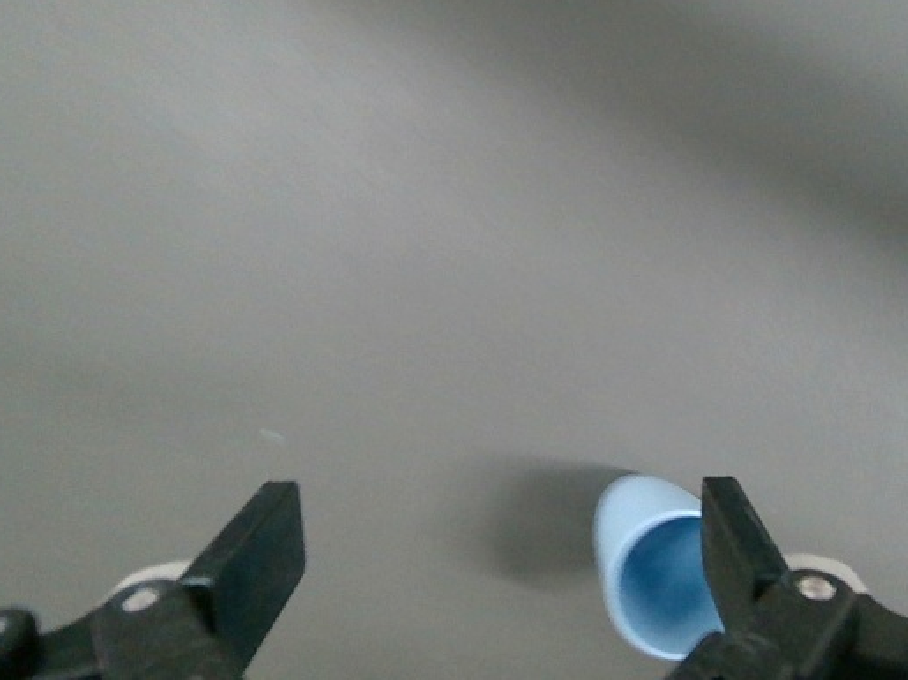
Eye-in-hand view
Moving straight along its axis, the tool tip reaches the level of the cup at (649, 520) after 0.16m.
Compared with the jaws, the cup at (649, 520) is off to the right.
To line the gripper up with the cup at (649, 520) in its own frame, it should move 0.06m to the right and 0.08m down.
